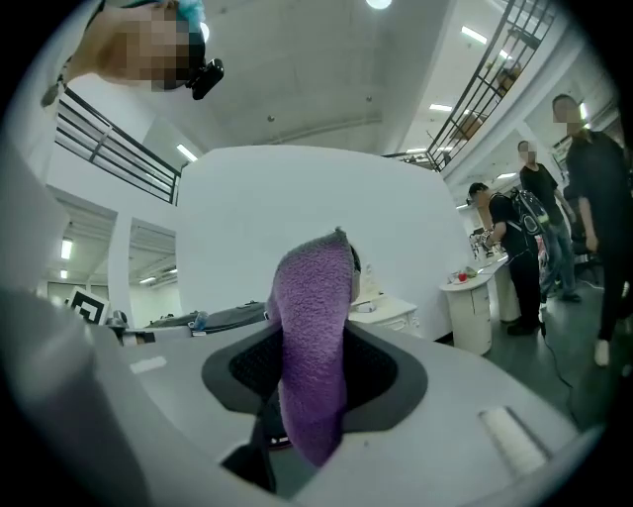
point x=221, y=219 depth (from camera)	71.6 in
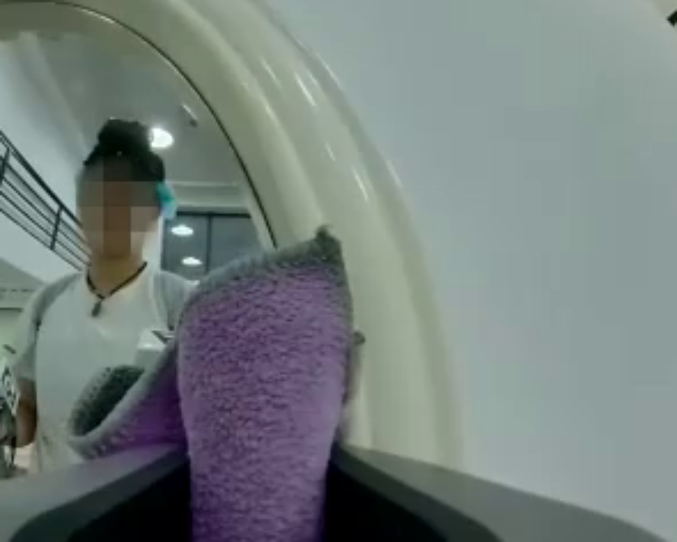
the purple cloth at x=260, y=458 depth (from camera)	3.3 in
